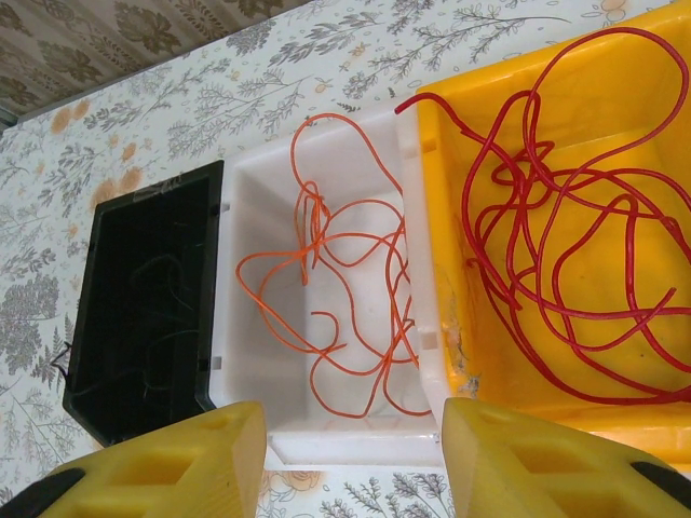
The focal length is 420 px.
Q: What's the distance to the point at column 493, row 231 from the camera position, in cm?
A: approx. 24.5 centimetres
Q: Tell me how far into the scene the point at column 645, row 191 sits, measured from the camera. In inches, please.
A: approx. 8.4 inches
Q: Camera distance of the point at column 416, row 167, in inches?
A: approx. 7.7 inches
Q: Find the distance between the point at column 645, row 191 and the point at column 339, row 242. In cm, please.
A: approx. 17.9 centimetres
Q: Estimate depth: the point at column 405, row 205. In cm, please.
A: approx. 19.4 centimetres
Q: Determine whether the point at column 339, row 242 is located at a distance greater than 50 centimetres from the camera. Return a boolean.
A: false
